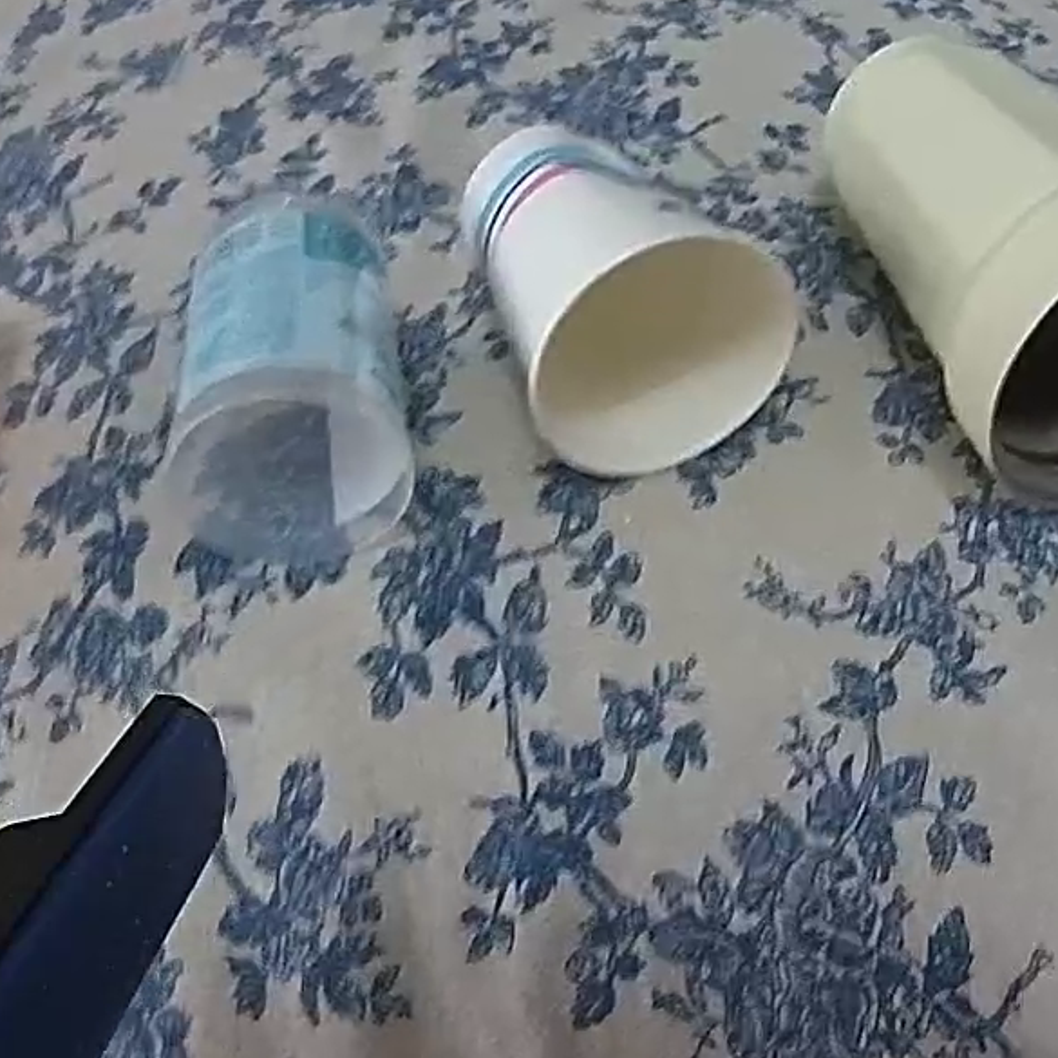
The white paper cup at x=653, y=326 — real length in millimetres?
94 millimetres

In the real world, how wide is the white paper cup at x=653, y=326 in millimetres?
61 millimetres

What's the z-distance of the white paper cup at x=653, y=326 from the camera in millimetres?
266 millimetres

